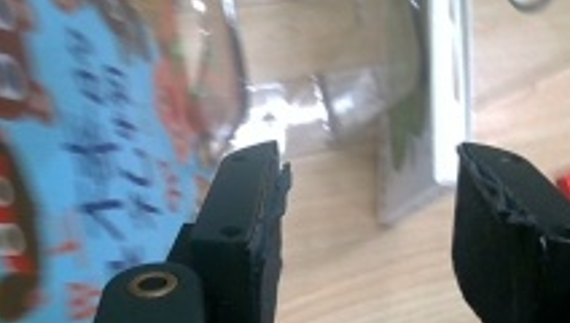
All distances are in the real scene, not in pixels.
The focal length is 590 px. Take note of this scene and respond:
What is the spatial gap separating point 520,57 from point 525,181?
0.815 feet

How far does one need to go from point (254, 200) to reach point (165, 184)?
0.163m

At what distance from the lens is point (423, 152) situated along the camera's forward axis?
0.249 m

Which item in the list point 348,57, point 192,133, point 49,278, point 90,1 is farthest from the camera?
point 348,57

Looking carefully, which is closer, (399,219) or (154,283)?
(154,283)

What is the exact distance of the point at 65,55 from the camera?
18.8 centimetres

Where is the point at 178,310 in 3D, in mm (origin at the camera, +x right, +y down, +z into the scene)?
(-12, 18, 69)

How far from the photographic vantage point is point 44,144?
0.524 ft

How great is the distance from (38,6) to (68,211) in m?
0.063

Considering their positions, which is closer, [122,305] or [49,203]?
[122,305]

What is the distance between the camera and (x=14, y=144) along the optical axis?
0.482 ft

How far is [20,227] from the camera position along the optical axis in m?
0.139

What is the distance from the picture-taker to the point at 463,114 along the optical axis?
0.776 ft

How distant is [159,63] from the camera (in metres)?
0.290

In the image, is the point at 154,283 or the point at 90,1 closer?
the point at 154,283

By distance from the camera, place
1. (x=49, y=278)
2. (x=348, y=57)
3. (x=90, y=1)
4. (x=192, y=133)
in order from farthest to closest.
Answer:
(x=348, y=57)
(x=192, y=133)
(x=90, y=1)
(x=49, y=278)

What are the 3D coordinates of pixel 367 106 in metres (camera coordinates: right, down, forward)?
(0.046, -0.030, 0.325)

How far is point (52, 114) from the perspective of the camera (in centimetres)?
16.8

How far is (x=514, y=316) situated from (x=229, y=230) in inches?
1.64

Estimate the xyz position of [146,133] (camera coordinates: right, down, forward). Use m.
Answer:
(-0.056, -0.011, 0.242)

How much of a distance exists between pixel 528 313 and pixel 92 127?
0.502 feet

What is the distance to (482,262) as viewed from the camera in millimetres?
92

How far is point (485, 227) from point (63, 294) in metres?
0.107
